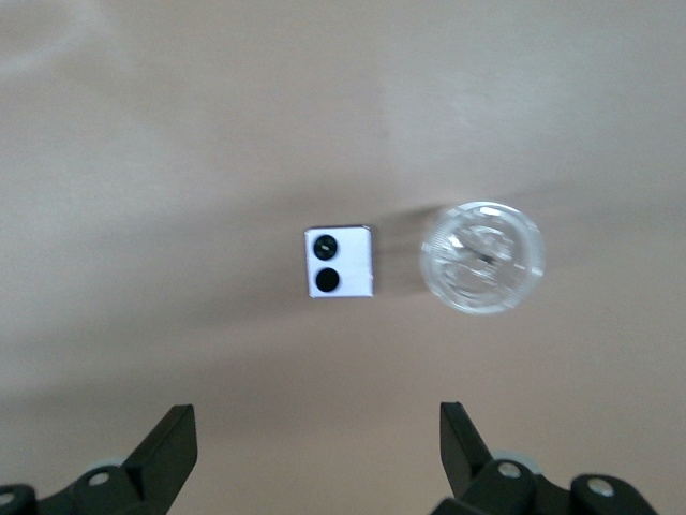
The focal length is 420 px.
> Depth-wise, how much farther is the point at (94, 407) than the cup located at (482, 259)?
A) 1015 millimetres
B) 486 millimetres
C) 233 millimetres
C
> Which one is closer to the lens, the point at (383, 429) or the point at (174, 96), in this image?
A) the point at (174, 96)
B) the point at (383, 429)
A
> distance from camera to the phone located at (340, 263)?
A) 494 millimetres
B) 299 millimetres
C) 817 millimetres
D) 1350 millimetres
A
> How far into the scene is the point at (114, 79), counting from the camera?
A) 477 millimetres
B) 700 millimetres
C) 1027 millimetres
A
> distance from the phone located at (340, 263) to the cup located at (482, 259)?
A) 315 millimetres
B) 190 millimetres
B
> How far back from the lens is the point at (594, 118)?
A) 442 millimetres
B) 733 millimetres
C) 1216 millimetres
A
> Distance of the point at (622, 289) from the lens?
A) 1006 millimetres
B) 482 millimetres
B
